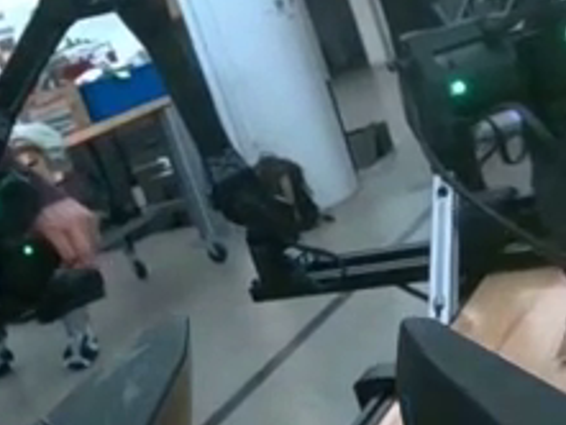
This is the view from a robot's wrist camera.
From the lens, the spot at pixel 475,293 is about 79 centimeters away.
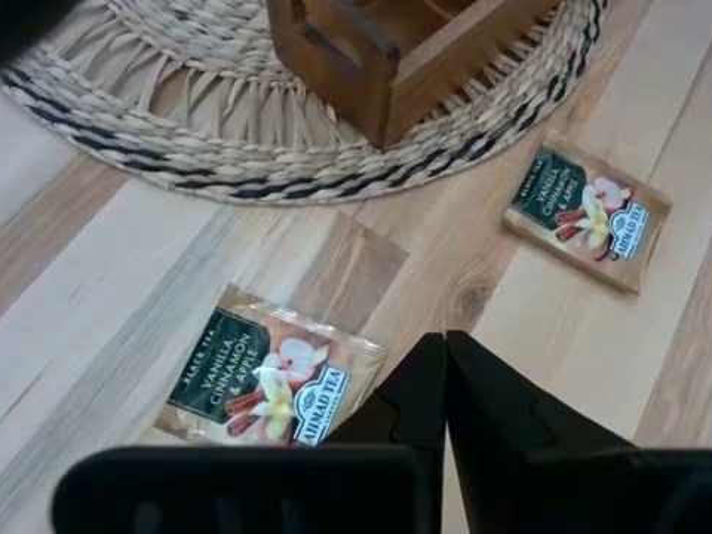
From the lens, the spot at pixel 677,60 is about 27 centimeters away.
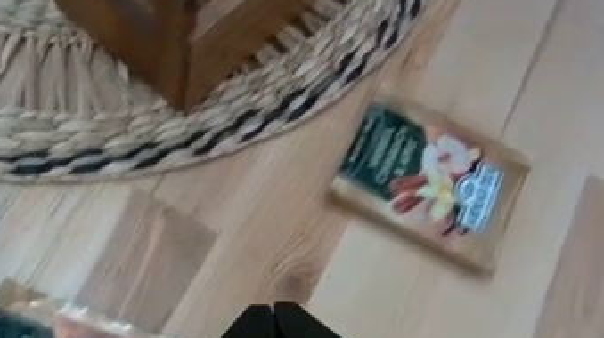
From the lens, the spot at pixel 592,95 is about 31 centimeters away.
